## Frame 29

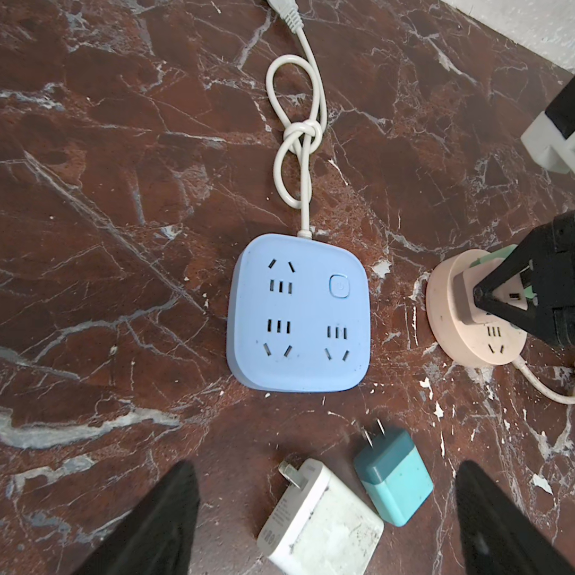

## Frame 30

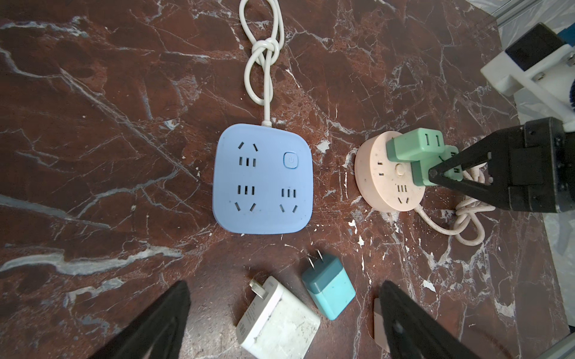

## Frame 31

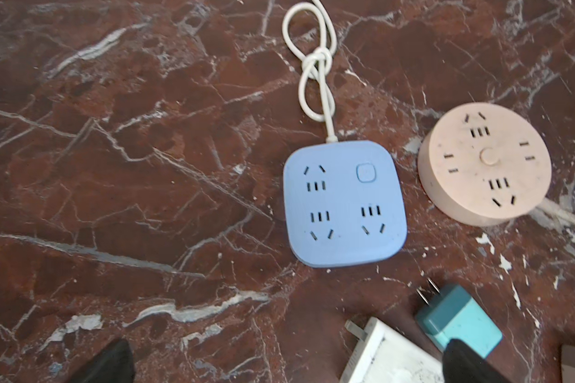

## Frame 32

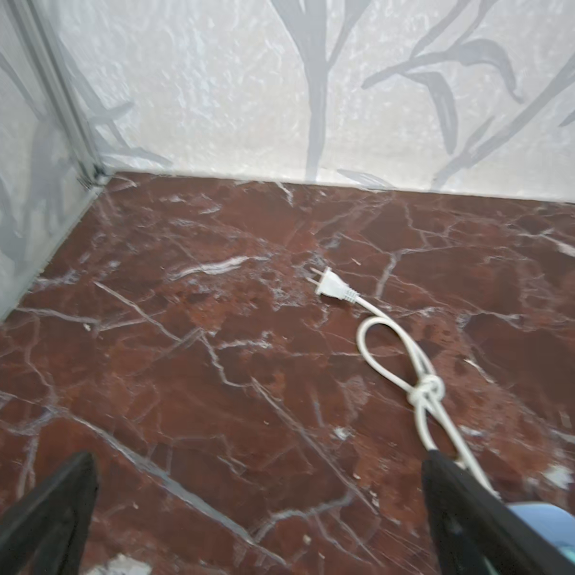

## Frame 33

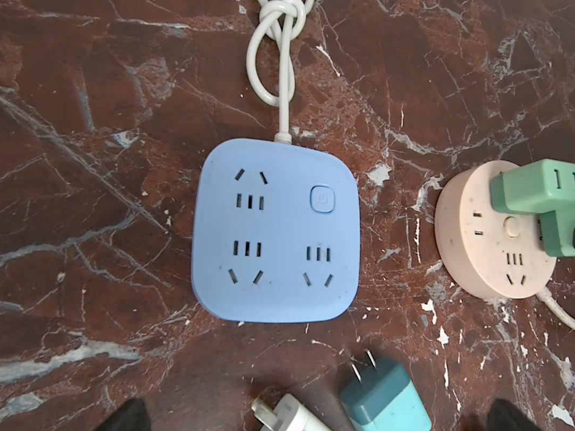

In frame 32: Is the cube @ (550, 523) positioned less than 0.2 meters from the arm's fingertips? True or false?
false
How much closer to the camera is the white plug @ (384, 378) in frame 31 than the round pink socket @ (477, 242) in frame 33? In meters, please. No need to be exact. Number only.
0.04
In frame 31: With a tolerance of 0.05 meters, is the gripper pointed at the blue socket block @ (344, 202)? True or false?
false
